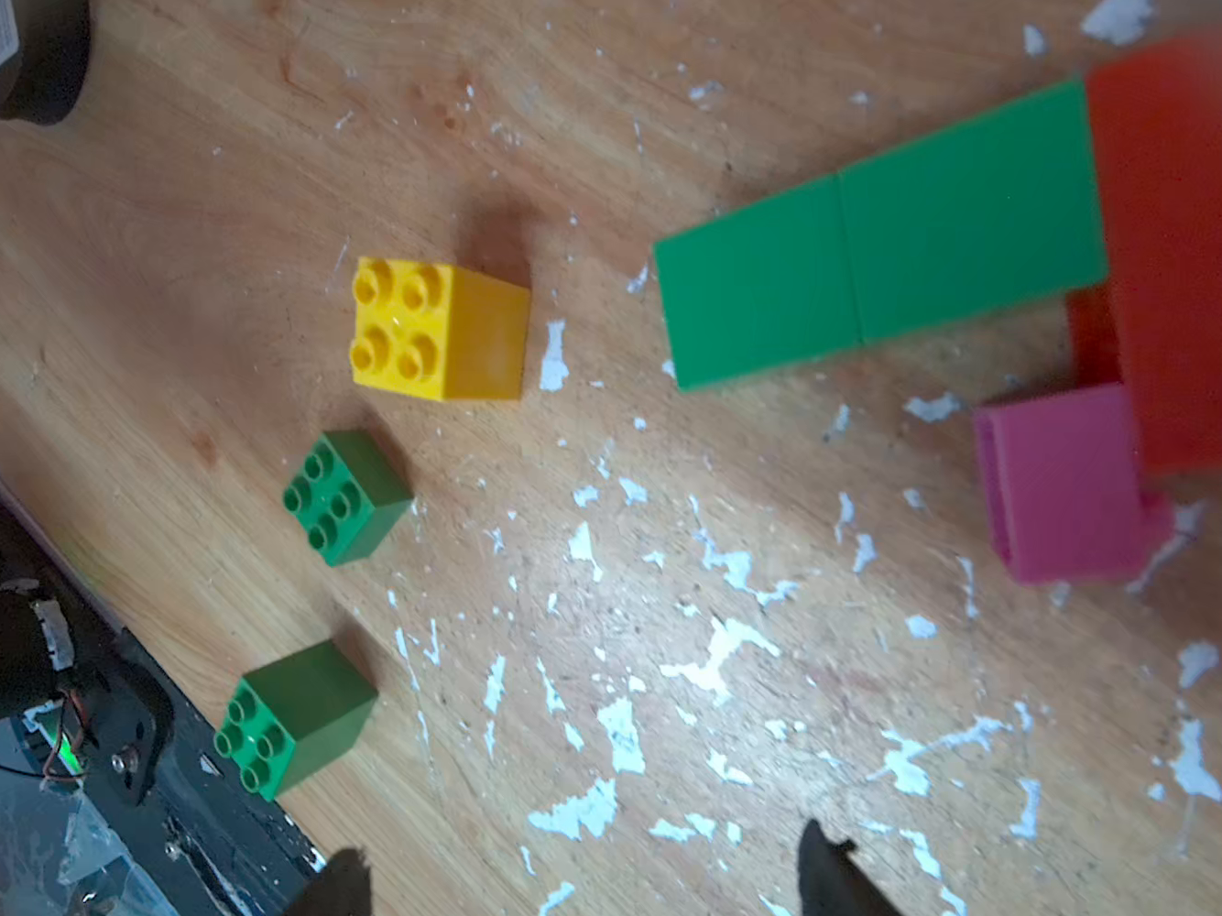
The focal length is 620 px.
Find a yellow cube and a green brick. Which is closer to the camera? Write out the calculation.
Yellow cube: pixel (441, 322), depth ≈ 15.6 cm
Green brick: pixel (301, 704), depth ≈ 21.9 cm
Depths: 15.6 < 21.9
Closer: yellow cube
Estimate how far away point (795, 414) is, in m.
0.157
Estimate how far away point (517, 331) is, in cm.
18.3
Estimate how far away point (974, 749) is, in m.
0.149
